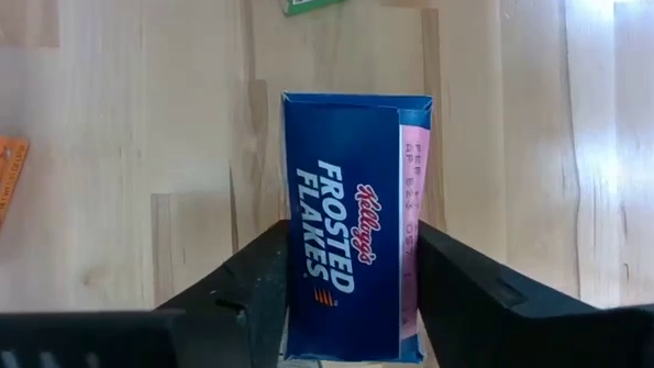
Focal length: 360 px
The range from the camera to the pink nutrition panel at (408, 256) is 91 millimetres.
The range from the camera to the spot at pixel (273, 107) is 209 millimetres.
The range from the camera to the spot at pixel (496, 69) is 232 millimetres.
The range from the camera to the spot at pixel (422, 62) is 223 millimetres.
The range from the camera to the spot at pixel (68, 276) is 192 millimetres.
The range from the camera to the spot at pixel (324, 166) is 88 millimetres.
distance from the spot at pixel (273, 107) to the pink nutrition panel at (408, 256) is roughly 144 millimetres
